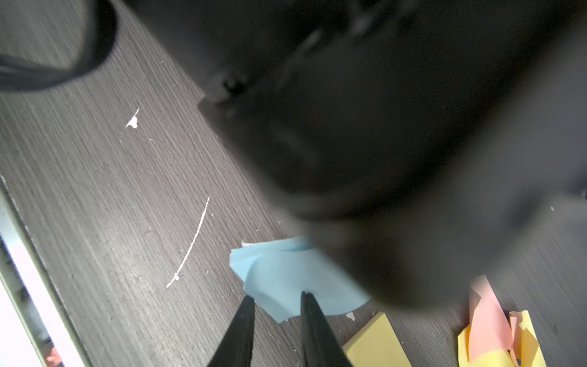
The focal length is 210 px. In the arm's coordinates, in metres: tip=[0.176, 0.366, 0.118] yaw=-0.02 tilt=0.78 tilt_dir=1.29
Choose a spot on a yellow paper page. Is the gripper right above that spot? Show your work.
Yellow paper page: pixel (376, 349)
Going straight down, the gripper lands at: (256, 276)
Gap right in the image: about 0.120 m
Gap up in the image: about -0.064 m
Image right, in the arm's axes = (cos(yaw), sin(yaw)) = (cos(-0.02), sin(-0.02)) = (1.000, -0.020)
Image up, in the arm's axes = (-sin(yaw), cos(yaw)) = (0.020, 1.000)
Move = gap right * image right + gap up * image up = 0.120 * (1.000, -0.020) + (-0.064) * (0.020, 1.000) = (0.119, -0.066) m
Target = tip + move = (0.176, 0.366) + (0.119, -0.066) = (0.295, 0.300) m
Length of the move = sqrt(0.119^2 + (-0.066)^2) = 0.136 m
Lined up (within 0.02 m)? 0.136 >= 0.02, so no
